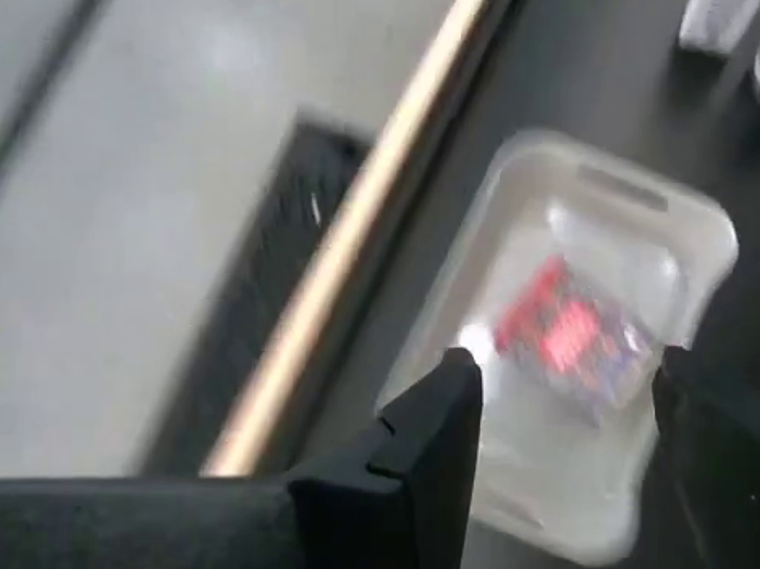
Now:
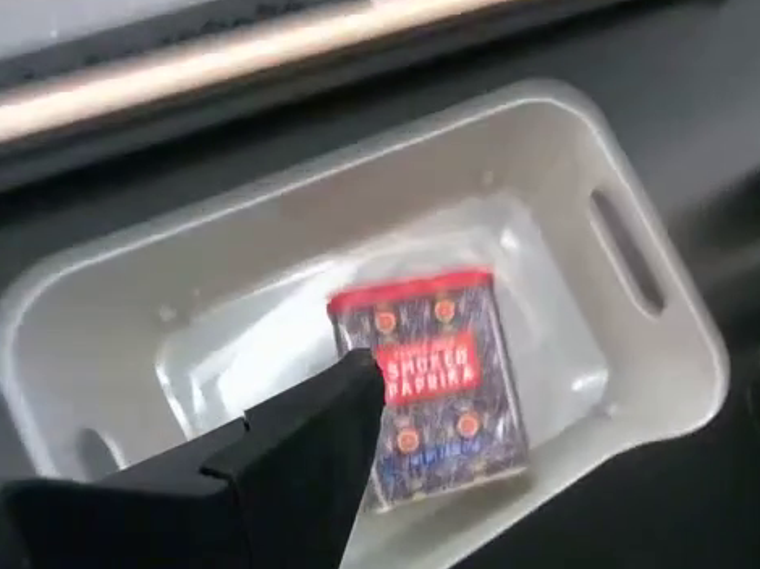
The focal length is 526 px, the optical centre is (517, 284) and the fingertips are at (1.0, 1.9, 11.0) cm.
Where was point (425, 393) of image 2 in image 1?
[579, 353]
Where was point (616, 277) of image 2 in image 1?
[629, 202]
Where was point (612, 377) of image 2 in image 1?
[674, 254]
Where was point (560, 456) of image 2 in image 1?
[674, 328]
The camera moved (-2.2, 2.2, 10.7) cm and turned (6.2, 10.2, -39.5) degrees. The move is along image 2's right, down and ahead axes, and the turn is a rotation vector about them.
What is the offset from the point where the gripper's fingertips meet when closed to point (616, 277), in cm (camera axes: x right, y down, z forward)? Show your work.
Match in image 1: (629, 202)
Lens distortion: small
Corrected for the turn = (629, 202) rotated by (-6.2, -10.2, 39.5) degrees = (547, 313)
Parallax in x = 547 - 616 = -69 px
Pixels from centre = 547 - 517 = 30 px
Depth = (focal length · move right - pixels from centre · move ahead) / parallax = (526 · (-2.2) - 30 · 10.7) / (-69) = (-1157.2 - 321) / (-69) = -1478.2 / (-69) = 21.4 cm
Right of the camera = (x - centre x) · depth / focal length = (616 - 517) · 21.4 / 526 = 4.0 cm
Down from the camera = (y - centre y) · depth / focal length = (277 - 284) · 21.4 / 526 = -0.3 cm
Offset = (right, down, depth) - fingertips = (4.0, -0.3, 21.4) - (1.0, 1.9, 11.0) = (3.0, -2.2, 10.4) cm
Between the fingers? no
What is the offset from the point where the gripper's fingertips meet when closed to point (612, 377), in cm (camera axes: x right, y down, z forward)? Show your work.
Match in image 1: (674, 254)
Lens distortion: small
Corrected for the turn = (674, 254) rotated by (-6.2, -10.2, 39.5) degrees = (549, 380)
Parallax in x = 549 - 612 = -63 px
Pixels from centre = 549 - 517 = 32 px
Depth = (focal length · move right - pixels from centre · move ahead) / parallax = (526 · (-2.2) - 32 · 10.7) / (-63) = (-1157.2 - 342.4) / (-63) = -1499.6 / (-63) = 23.8 cm
Right of the camera = (x - centre x) · depth / focal length = (612 - 517) · 23.8 / 526 = 4.3 cm
Down from the camera = (y - centre y) · depth / focal length = (377 - 284) · 23.8 / 526 = 4.2 cm
Offset = (right, down, depth) - fingertips = (4.3, 4.2, 23.8) - (1.0, 1.9, 11.0) = (3.3, 2.3, 12.8) cm
Between the fingers? no
